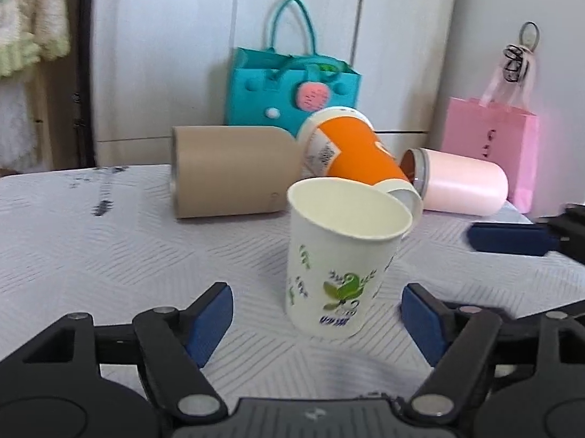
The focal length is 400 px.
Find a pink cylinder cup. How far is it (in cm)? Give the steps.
Pixel: (461, 180)
Edges: (447, 213), (459, 155)
Span in the image = sqrt((459 - 447)^2 + (213 - 155)^2) = 59 px
Actual span: about 6.1 cm
Depth = focal length * actual span / span in the image = 400 * 6.1 / 59 = 41.4 cm
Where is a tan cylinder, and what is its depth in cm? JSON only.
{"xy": [229, 172], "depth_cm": 30.5}
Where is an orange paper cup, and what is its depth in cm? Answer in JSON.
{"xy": [351, 154], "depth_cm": 34.9}
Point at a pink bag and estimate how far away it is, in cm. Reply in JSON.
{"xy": [493, 140], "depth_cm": 98.5}
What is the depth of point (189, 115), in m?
0.99
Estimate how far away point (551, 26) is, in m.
0.83
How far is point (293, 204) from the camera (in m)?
0.21
